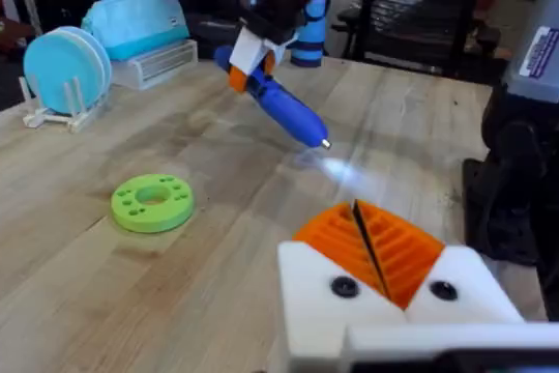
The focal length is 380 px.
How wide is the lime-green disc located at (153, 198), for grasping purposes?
88 mm
